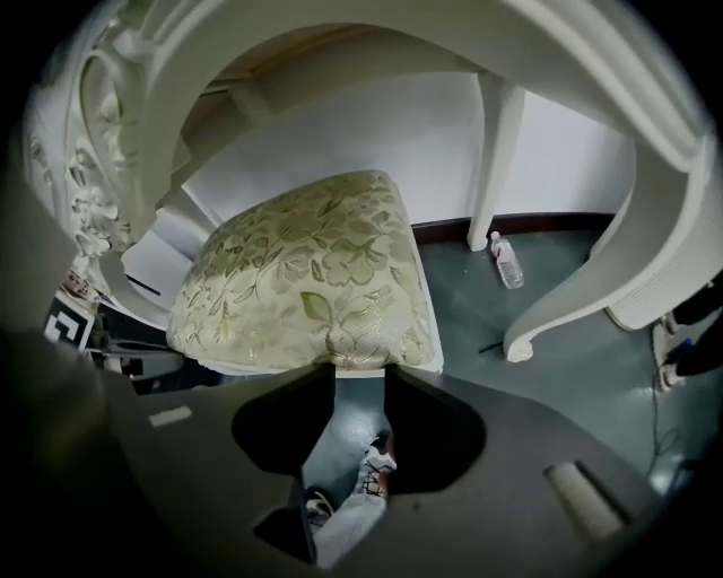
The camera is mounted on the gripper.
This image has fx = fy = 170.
Prompt: Quick one: depth of point (281, 160)? (Unit: inches) Round it. Spell it out.
Response: fifteen inches

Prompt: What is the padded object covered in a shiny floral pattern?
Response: It is the upholstered seat of a chair.

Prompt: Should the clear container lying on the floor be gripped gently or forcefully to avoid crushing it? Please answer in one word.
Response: Gently.

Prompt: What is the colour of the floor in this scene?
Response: The floor is a dark bluish green.

